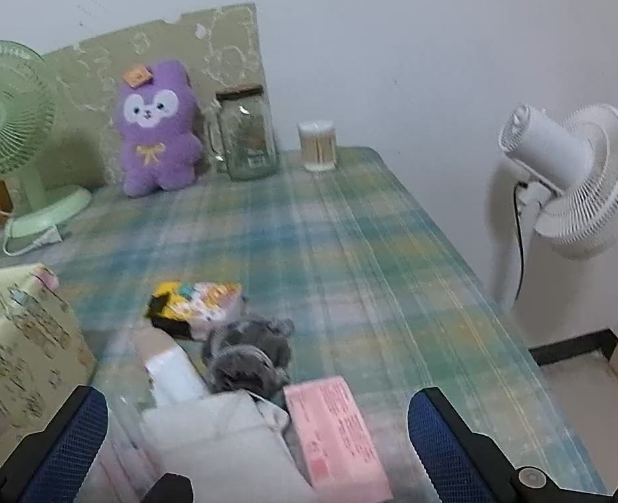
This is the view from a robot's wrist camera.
nearest pick (the point at (221, 241), the point at (329, 47)) = point at (221, 241)
camera-nearest of the point at (250, 422) and the point at (21, 162) = point at (250, 422)
the point at (21, 162) distance from the point at (250, 422) (meters) = 0.556
the point at (173, 257) or the point at (587, 445) nearer camera = point at (173, 257)
